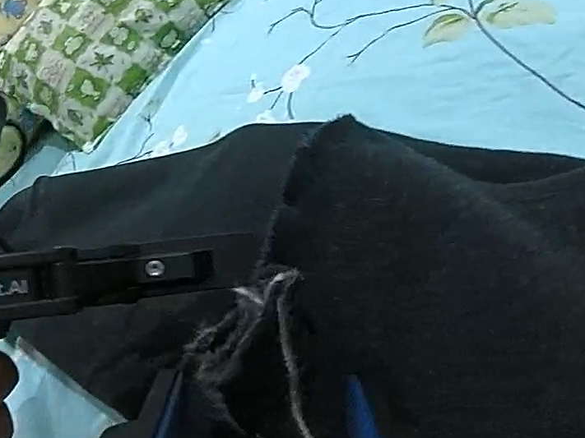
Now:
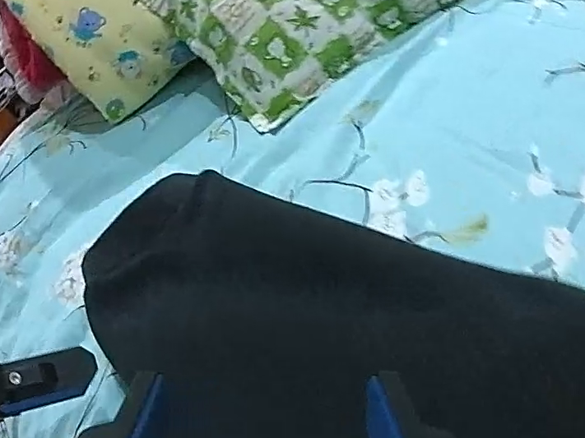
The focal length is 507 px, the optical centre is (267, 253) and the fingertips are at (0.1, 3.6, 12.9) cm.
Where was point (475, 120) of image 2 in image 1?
[219, 79]
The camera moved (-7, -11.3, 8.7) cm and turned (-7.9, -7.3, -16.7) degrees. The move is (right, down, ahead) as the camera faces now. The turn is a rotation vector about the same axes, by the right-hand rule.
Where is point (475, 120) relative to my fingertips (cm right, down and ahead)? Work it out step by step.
Match in image 1: (219, 79)
Lens distortion: too large to triangulate
Depth ≈ 29.2 cm
Right of the camera ≈ 13.1 cm
Down from the camera ≈ -8.4 cm
From the fingertips = (right, down, depth) - fingertips = (13.1, -8.4, 29.2) - (0.1, 3.6, 12.9) = (13.0, -12.0, 16.3) cm
Is that point where the fingertips would close? no
